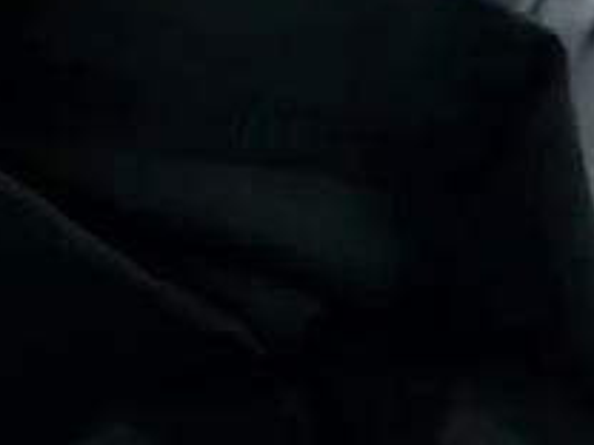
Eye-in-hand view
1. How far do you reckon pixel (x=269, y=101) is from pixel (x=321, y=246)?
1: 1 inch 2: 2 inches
1
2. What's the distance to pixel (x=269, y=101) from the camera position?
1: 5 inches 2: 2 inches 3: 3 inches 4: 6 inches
4
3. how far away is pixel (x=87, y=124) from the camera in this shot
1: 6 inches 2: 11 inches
1
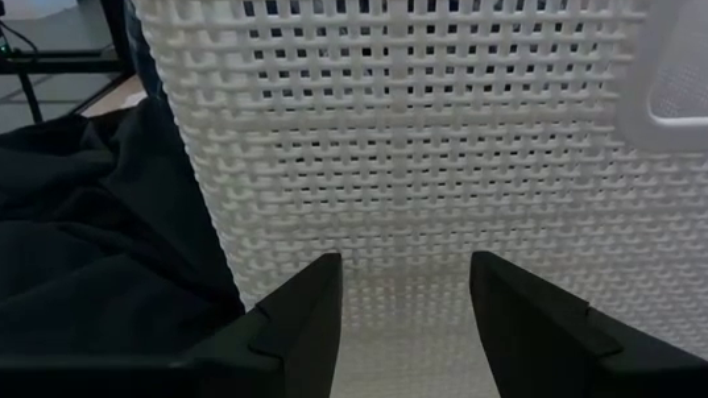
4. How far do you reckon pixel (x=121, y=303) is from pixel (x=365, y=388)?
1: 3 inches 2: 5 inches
2
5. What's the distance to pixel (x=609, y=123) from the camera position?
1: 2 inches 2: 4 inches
2
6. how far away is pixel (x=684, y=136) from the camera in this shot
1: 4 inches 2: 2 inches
1
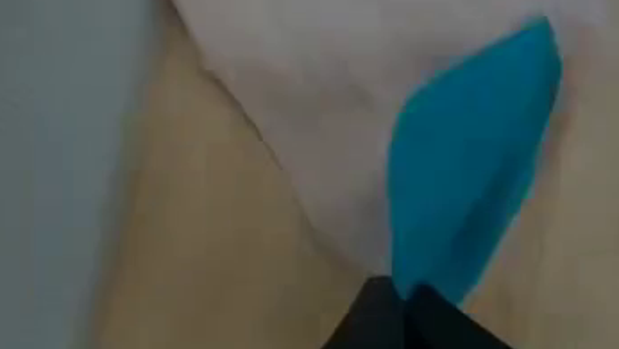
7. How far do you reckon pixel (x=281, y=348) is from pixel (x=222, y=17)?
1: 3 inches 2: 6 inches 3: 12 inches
2
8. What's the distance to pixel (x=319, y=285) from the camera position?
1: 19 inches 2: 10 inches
2
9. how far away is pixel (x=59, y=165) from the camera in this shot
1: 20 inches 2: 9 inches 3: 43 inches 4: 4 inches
2
